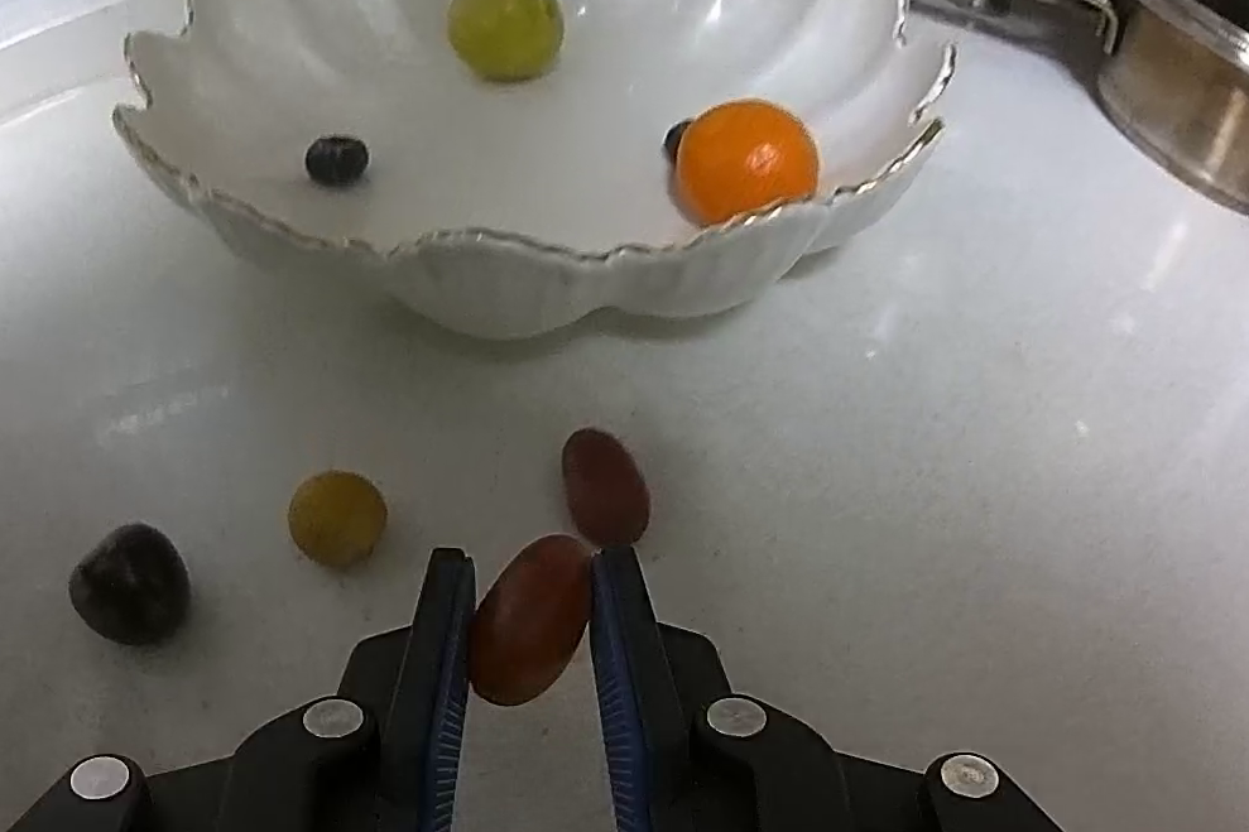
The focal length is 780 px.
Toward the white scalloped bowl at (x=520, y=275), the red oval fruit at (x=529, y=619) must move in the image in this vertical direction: up.
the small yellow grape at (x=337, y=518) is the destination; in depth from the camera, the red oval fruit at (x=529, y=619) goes farther
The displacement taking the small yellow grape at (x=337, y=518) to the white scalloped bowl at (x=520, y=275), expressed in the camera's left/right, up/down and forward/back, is 41 millimeters to the right, 52 millimeters up and 12 millimeters back.
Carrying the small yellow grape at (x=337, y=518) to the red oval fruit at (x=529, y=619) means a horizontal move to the right in the frame.
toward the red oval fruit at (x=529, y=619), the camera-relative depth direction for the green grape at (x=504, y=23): closer
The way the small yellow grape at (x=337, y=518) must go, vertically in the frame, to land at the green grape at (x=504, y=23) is up.
